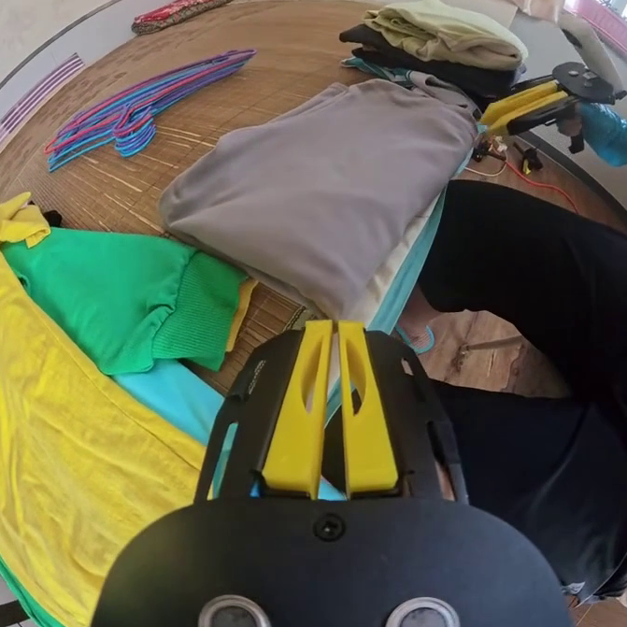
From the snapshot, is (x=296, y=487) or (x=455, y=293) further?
(x=455, y=293)

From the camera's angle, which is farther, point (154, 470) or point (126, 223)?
point (126, 223)

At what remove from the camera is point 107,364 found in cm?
19.7

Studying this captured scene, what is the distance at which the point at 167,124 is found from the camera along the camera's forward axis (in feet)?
1.210

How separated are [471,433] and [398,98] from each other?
0.429m

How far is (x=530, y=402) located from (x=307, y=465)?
0.846 feet

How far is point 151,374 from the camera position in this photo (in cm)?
20.3

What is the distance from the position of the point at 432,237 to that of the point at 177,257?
27.5cm

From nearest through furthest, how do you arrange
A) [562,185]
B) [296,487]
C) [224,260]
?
[296,487]
[224,260]
[562,185]

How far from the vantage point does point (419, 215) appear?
0.261m

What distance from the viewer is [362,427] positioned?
0.072m

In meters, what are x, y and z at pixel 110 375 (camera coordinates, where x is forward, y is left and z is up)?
(0.195, 0.182, -0.052)

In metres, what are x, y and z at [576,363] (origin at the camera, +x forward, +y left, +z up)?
(0.211, -0.309, -0.058)

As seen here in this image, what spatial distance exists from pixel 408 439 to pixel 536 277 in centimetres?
28.8

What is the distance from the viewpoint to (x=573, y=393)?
22.9cm

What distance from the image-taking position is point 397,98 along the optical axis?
298 mm

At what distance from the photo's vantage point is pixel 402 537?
0.040m

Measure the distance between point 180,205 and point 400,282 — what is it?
0.242 m

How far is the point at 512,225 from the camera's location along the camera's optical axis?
24.2cm

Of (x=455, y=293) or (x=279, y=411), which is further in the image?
(x=455, y=293)

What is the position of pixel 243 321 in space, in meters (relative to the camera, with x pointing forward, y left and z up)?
(0.234, 0.063, -0.007)

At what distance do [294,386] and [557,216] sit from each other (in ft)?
1.142

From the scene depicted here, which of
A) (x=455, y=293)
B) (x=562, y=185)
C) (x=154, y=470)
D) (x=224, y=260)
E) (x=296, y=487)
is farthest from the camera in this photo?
(x=562, y=185)
